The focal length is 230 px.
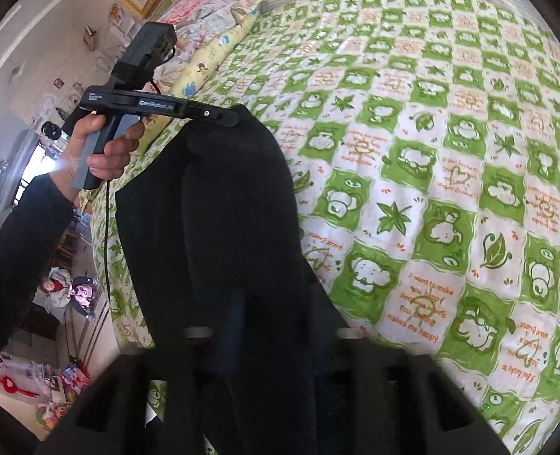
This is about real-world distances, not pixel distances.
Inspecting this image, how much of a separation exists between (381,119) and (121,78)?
0.249 m

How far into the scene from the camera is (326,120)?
0.204 meters

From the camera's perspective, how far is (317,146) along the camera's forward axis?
19.8 centimetres

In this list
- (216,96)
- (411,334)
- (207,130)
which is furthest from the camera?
(216,96)

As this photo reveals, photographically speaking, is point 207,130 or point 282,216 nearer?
point 282,216

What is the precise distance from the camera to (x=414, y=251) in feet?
0.416

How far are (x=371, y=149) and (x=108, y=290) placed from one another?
37.3 cm

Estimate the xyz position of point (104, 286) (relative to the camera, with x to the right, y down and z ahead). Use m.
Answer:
(-0.297, 0.099, 0.295)

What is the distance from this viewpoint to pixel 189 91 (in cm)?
40.2

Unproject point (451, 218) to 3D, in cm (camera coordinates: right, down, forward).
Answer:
(11.4, -0.6, 12.0)

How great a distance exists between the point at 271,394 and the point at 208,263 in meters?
0.097

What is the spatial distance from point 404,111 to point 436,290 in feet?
0.512

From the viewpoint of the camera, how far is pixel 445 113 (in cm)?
14.6

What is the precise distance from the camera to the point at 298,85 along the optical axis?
0.815ft

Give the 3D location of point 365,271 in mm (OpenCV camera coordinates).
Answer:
(55, 28, 139)

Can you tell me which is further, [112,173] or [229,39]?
[229,39]

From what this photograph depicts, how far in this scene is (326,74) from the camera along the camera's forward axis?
0.232 metres

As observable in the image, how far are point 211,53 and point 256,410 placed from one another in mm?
582

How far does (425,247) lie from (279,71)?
0.306m

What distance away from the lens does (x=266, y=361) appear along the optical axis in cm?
11.5

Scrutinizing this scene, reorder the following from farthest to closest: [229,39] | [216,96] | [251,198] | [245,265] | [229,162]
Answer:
1. [229,39]
2. [216,96]
3. [229,162]
4. [251,198]
5. [245,265]

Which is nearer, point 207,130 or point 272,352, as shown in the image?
point 272,352

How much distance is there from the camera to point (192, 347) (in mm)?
68
